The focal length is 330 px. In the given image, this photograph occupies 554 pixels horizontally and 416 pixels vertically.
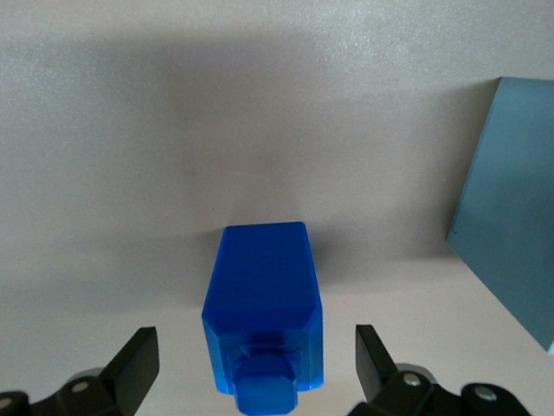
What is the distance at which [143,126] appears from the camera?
0.164 metres

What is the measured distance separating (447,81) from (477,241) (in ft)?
0.259

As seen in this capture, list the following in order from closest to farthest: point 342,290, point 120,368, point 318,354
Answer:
1. point 120,368
2. point 318,354
3. point 342,290

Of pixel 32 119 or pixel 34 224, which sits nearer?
pixel 32 119

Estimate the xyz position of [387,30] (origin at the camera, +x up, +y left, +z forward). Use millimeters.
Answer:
(80, -48, 148)

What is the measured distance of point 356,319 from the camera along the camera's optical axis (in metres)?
0.215

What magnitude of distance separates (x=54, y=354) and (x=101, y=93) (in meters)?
0.181

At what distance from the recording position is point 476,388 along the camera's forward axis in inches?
3.53

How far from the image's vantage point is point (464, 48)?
0.497ft

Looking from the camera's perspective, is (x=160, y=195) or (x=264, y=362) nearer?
(x=264, y=362)

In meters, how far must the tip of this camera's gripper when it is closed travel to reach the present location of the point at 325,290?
0.063

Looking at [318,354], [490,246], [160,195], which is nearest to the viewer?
[318,354]

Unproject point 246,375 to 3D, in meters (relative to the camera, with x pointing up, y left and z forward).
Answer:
(-0.058, 0.012, 0.116)

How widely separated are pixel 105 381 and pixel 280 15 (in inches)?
6.12

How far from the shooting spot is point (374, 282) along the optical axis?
8.01 inches

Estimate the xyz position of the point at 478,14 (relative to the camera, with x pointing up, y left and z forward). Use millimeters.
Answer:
(86, -87, 146)

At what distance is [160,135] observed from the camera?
6.53 inches

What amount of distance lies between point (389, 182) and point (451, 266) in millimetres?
70

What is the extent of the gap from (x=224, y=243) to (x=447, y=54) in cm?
14.0

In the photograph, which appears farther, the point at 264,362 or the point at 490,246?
the point at 490,246

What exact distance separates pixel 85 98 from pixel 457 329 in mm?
257

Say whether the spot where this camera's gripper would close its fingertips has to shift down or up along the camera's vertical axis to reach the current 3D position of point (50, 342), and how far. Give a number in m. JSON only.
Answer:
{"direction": "down", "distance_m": 0.036}

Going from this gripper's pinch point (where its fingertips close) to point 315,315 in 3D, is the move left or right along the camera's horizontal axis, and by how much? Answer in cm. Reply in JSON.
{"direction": "right", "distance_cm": 2.3}

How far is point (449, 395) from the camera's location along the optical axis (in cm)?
9.5

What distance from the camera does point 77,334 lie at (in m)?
0.218

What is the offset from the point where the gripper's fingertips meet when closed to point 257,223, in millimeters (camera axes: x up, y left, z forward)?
(45, 3, 31)

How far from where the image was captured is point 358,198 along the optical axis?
0.181 meters
